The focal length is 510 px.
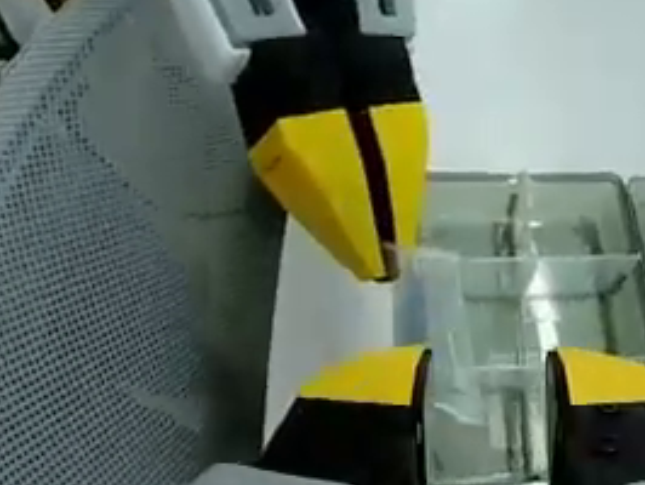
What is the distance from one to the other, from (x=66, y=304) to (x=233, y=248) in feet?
0.397

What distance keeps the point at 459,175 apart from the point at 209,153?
0.514 ft

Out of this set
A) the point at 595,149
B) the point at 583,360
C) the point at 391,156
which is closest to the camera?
the point at 583,360

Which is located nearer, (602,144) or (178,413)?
(178,413)

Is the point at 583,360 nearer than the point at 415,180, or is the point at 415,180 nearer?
the point at 583,360

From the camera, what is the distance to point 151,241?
0.292 meters

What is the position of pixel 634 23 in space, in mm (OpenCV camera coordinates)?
(269, -187, 355)

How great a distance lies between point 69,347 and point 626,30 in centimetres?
47.1

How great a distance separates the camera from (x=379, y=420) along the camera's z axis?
0.085 metres

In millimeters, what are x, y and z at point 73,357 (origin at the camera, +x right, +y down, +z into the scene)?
(-133, 66, 243)

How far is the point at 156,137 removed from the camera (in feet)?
0.949

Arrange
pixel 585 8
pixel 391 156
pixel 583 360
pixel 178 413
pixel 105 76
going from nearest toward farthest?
pixel 583 360
pixel 391 156
pixel 105 76
pixel 178 413
pixel 585 8

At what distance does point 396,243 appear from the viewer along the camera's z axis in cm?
13.8

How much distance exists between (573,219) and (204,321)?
0.230 m

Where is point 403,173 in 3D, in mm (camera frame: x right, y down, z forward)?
(22, -19, 138)

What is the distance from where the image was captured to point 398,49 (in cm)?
14.3

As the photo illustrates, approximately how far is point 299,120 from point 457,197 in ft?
0.565

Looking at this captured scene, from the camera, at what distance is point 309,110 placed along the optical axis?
127 millimetres

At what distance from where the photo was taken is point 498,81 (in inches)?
13.69

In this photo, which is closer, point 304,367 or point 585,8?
point 304,367

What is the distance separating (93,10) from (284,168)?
7.25 inches

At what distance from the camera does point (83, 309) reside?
253 millimetres

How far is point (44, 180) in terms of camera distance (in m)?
0.234
